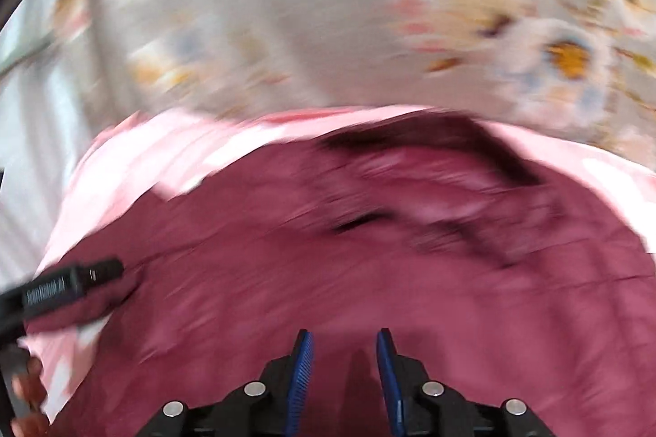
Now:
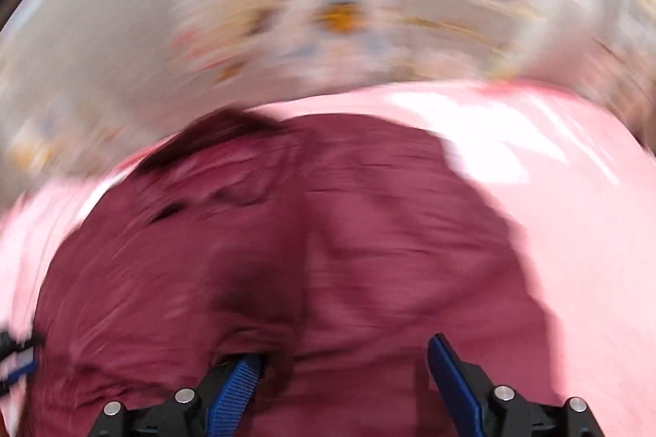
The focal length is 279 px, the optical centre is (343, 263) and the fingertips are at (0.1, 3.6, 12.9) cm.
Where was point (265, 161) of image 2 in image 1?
[525, 215]
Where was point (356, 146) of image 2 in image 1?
[594, 230]
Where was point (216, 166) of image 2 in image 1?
[438, 181]
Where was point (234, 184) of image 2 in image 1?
[467, 218]
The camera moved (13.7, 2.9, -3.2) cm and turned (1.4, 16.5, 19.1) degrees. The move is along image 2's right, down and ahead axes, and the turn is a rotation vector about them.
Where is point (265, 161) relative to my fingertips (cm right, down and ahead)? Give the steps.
In image 1: (525, 215)
Lens distortion: too large to triangulate
Depth by eye ≈ 25.3 cm
Right of the camera ≈ -7.7 cm
Down from the camera ≈ -10.0 cm
From the fingertips = (right, down, depth) − fingertips = (-7.7, -10.0, 25.3) − (0.1, 3.6, 12.9) = (-7.8, -13.6, 12.4) cm
Would the fingertips close on that exact spot? no
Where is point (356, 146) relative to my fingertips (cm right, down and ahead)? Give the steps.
In image 1: (594, 230)
Lens distortion: too large to triangulate
Depth by eye ≈ 25.6 cm
Right of the camera ≈ 1.3 cm
Down from the camera ≈ -11.4 cm
From the fingertips = (right, down, depth) − fingertips = (1.3, -11.4, 25.6) − (0.1, 3.6, 12.9) = (1.2, -15.0, 12.7) cm
Would the fingertips close on that exact spot? no
